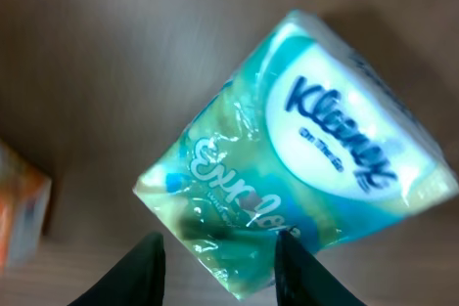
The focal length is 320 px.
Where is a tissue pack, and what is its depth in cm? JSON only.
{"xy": [301, 151], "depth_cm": 7.4}
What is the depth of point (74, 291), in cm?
18.8
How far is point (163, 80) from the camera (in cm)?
11.8
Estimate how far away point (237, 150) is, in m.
0.08
